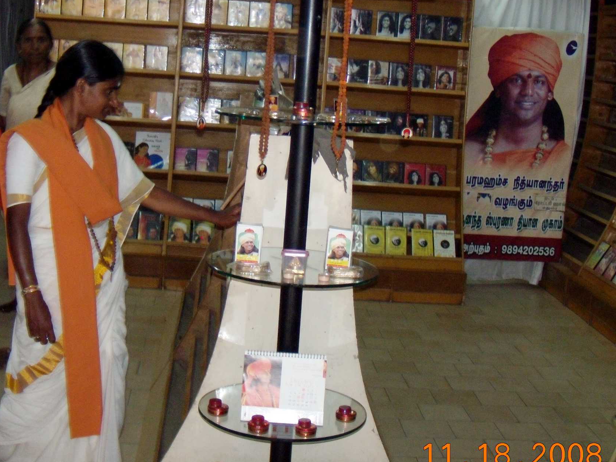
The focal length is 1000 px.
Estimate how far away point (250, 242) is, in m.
2.545
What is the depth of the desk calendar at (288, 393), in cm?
270.1
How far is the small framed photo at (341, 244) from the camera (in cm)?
269.5
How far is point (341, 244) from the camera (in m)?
2.686
